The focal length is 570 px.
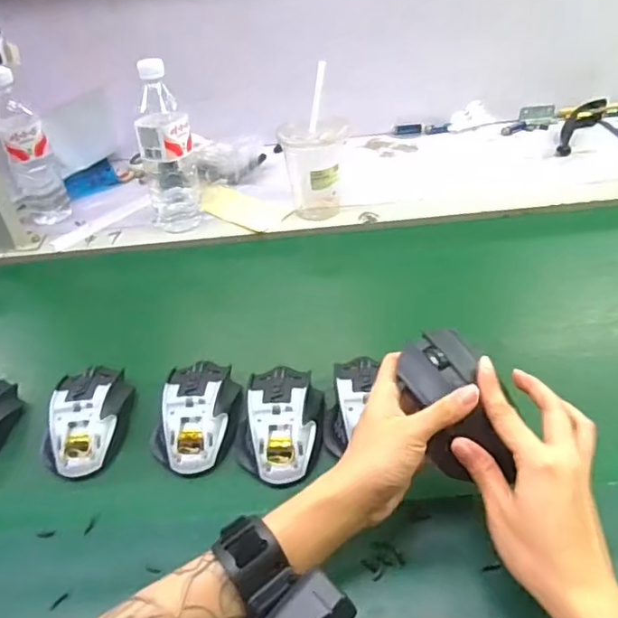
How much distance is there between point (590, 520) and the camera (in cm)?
36.2

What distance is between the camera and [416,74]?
93.5 centimetres

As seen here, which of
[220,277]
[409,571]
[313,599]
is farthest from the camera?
[220,277]

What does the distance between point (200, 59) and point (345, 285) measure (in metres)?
0.442

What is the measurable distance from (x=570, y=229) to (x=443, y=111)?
311 mm

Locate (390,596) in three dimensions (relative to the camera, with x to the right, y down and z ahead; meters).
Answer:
(0.056, 0.196, 0.413)

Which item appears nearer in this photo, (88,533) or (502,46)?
(88,533)

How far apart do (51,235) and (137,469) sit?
0.449 m

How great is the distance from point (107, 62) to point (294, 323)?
0.504 metres

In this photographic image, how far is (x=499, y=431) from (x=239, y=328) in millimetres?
495

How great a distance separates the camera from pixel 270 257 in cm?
82.9

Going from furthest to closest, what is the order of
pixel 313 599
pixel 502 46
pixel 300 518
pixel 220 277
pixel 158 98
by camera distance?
pixel 502 46
pixel 220 277
pixel 158 98
pixel 300 518
pixel 313 599

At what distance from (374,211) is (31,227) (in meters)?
0.497

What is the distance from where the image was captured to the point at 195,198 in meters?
0.779

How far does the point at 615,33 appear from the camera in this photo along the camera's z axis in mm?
880

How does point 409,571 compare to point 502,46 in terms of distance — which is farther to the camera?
point 502,46

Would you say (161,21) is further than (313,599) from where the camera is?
Yes

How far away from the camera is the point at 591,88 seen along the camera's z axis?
0.932 m

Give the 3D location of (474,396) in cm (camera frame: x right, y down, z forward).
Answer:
(11.4, 5.9, 40.4)

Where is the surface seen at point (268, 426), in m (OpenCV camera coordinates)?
(-0.035, 0.099, 0.495)

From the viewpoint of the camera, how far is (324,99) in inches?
37.08

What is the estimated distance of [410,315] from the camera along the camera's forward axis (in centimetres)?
90.6

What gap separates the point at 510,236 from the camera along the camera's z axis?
0.832m
